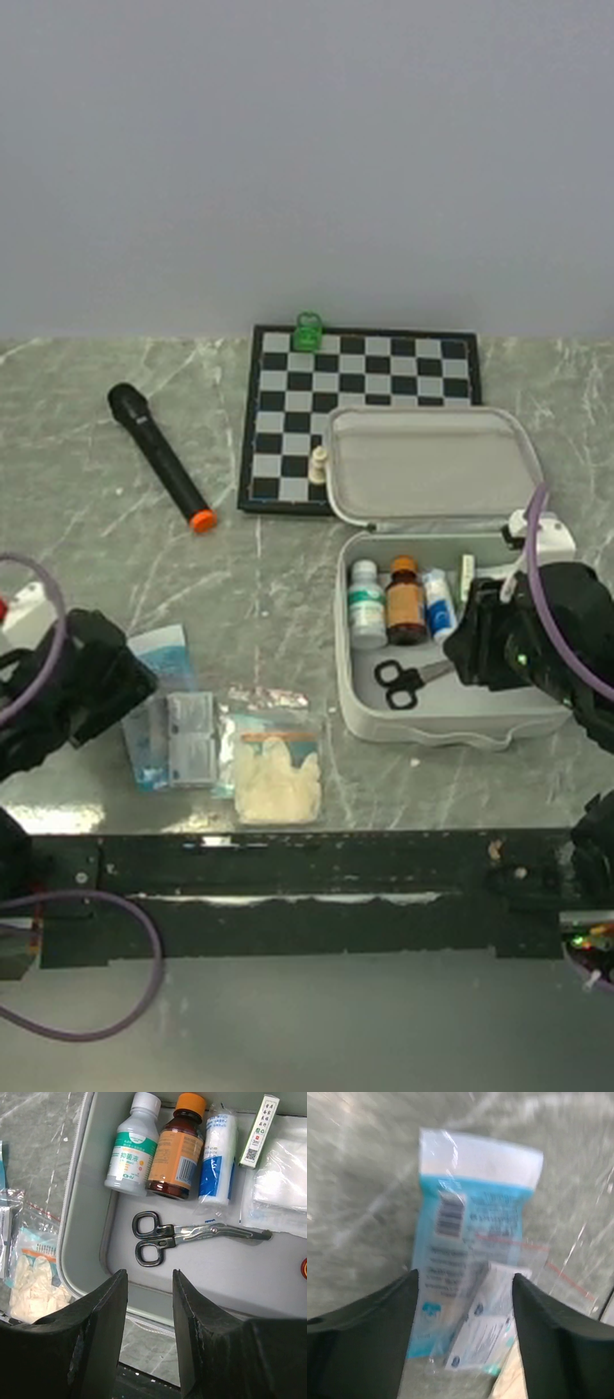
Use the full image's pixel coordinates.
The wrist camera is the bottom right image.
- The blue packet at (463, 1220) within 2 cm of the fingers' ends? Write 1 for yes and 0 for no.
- 0
